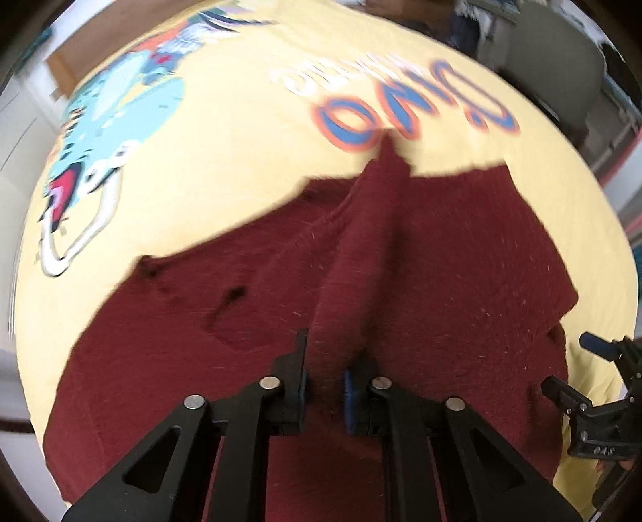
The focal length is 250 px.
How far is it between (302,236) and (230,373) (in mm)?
97

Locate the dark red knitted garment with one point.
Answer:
[361,281]

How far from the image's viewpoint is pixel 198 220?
186 mm

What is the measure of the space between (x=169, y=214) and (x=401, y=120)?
0.814 ft

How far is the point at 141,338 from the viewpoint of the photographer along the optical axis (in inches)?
5.66

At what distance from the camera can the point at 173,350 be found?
0.140 m

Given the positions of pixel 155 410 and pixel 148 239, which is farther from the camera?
pixel 148 239

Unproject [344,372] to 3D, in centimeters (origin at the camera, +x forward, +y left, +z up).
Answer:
(8.8, -0.7, -3.8)

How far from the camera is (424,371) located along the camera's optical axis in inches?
5.04

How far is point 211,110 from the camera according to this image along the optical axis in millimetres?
247

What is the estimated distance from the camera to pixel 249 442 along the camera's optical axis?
49 millimetres

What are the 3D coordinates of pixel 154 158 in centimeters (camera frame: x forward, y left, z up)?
(22.6, 20.7, 13.7)

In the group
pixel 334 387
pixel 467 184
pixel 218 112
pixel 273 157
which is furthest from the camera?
pixel 218 112

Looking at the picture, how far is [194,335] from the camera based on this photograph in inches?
5.67

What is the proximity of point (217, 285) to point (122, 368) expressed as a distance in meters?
0.111

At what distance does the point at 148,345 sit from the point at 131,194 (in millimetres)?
182

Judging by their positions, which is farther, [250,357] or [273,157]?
[273,157]

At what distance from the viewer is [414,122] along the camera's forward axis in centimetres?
21.6
